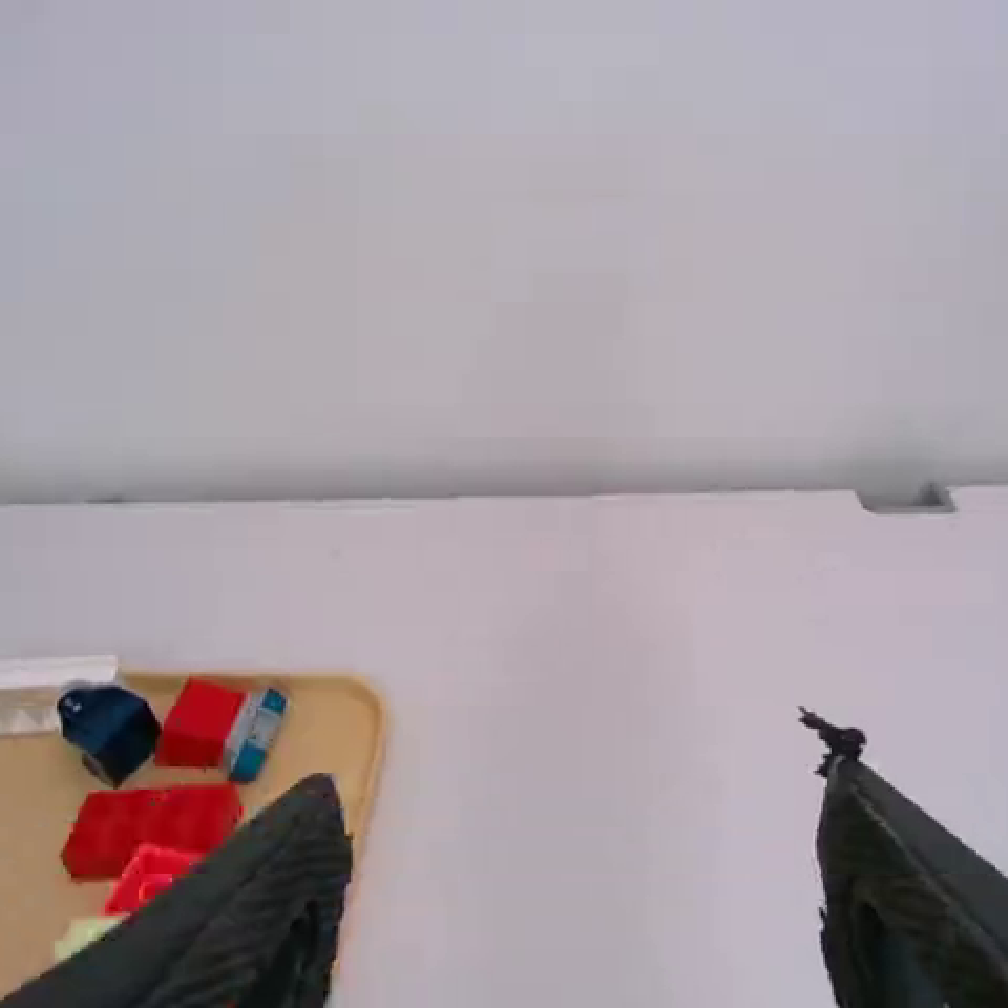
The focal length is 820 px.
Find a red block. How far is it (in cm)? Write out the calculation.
Pixel: (196, 725)
Opposite edges: (182, 766), (215, 684)
Apparent span = √((215 − 182)² + (766 − 684)²) = 88 px
Physical span ≈ 4.0 cm
Distance from the camera = focal length × physical span ÷ apparent span = 820 × 4.0 ÷ 88 = 37.3 cm
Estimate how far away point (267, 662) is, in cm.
45.6
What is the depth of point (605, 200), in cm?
49.9
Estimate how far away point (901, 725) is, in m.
0.42
